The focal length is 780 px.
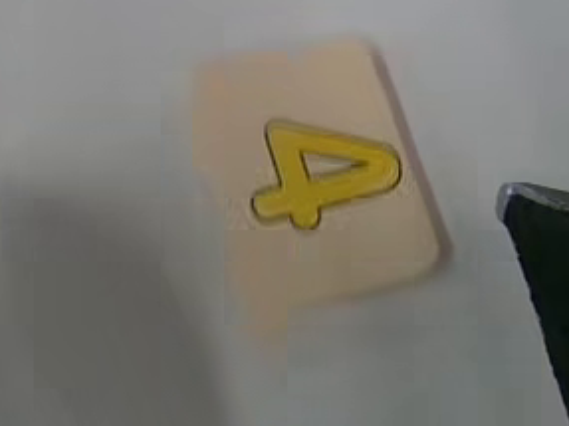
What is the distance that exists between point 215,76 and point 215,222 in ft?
0.073

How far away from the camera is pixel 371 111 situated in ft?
0.373

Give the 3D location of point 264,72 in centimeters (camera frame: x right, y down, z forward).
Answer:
(-0.3, -2.1, 11.4)

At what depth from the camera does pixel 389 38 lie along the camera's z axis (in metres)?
0.117

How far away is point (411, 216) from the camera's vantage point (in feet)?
0.360

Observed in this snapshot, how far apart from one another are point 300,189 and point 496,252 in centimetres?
2.7

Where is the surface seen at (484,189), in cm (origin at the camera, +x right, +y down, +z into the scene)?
(2.7, -0.4, 11.2)

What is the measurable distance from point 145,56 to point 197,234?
1.12 inches

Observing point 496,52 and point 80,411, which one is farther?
point 496,52

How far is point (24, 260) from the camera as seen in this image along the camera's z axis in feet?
0.335

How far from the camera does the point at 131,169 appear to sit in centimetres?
10.8

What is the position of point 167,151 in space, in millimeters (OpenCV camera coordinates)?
(-17, -9, 109)

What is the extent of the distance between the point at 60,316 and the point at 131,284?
1.0 cm

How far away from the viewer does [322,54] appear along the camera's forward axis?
0.379ft

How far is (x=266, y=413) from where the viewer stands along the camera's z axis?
3.99 inches

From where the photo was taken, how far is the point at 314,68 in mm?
115

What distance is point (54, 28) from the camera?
11.2 centimetres
